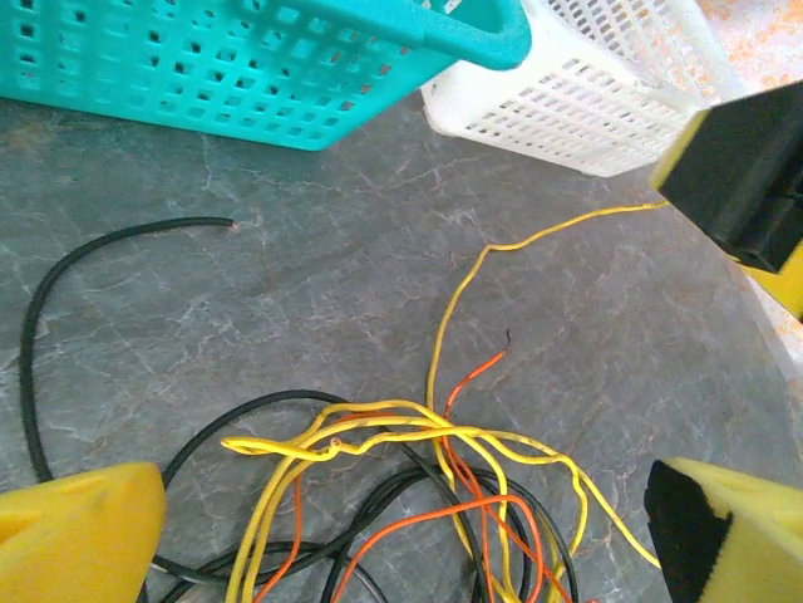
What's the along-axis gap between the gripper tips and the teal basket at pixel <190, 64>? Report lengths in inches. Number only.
4.5
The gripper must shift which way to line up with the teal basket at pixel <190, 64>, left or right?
left
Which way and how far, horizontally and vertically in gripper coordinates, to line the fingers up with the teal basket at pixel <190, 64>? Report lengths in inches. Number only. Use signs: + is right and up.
-2.8, 2.8
